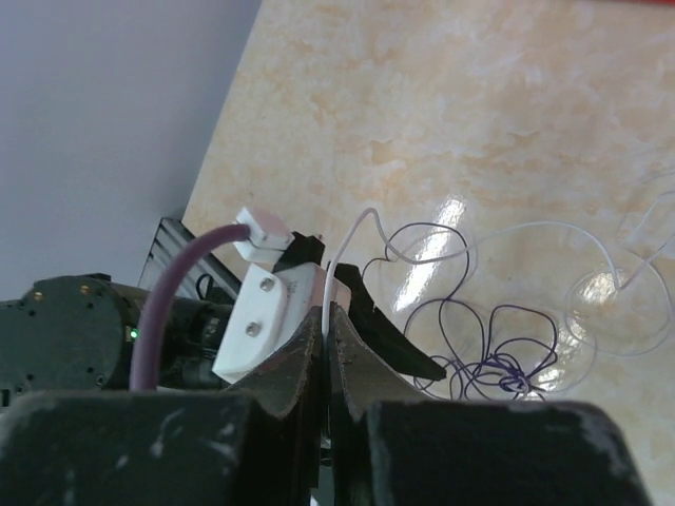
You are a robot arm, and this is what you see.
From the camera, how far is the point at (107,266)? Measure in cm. Approx. 71.3 cm.
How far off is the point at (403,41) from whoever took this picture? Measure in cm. Approx. 44.8 cm.
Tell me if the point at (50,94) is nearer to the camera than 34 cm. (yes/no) No.
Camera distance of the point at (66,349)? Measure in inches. Approx. 6.6 in.
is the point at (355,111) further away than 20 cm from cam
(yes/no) Yes.
